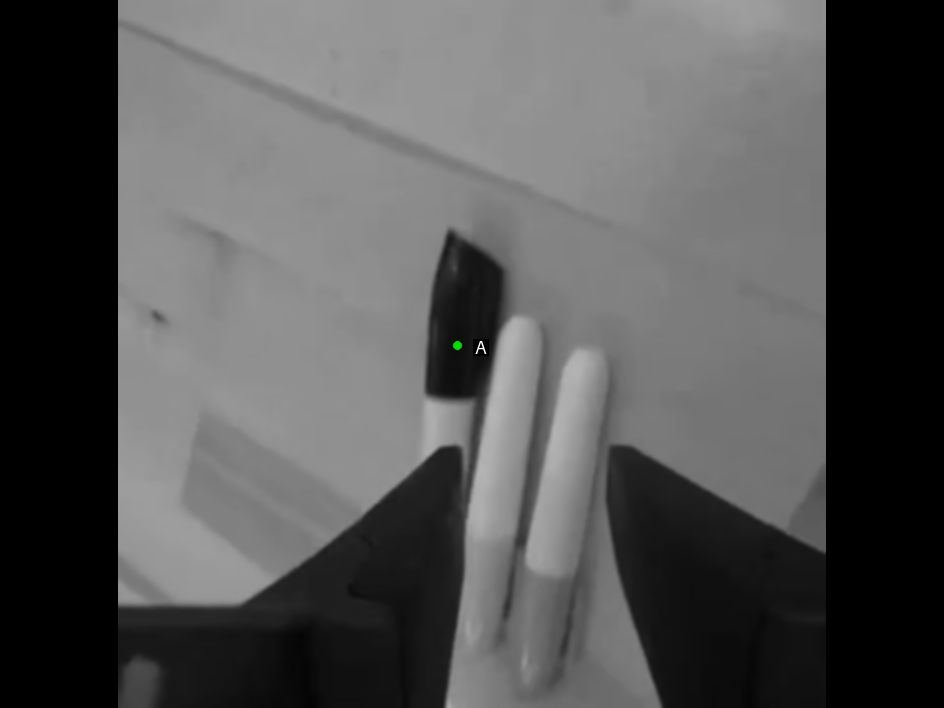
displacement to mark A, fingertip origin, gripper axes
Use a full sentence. Along the gripper's own axes, mark A is offset from the fingertips by 1.4 centimetres left, 0.7 centimetres up and 4.2 centimetres forward.
